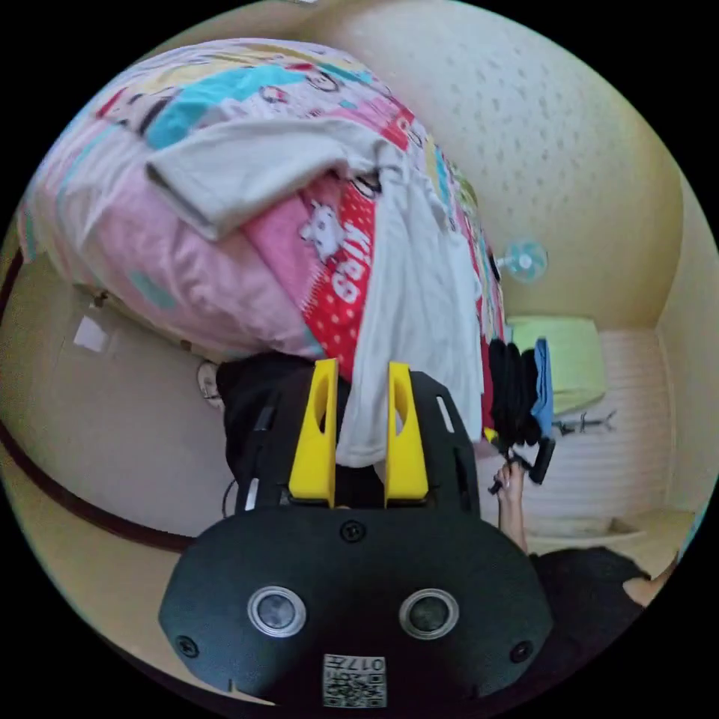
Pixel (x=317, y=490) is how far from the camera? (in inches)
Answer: 2.4 inches
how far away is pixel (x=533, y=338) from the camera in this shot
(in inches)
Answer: 68.0 inches
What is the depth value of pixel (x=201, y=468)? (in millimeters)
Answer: 467 millimeters
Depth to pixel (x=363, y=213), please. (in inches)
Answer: 9.2 inches
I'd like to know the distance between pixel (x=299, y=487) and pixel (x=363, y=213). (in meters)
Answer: 0.297 meters
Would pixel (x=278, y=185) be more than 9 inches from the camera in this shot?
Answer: no
